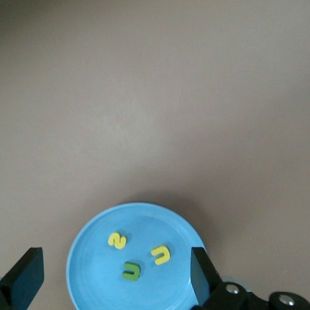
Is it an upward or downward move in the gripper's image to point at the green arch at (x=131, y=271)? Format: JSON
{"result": "down"}
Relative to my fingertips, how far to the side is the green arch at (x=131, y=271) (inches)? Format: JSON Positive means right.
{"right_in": 0.3}
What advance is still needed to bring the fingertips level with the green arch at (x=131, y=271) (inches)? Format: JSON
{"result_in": 7.5}
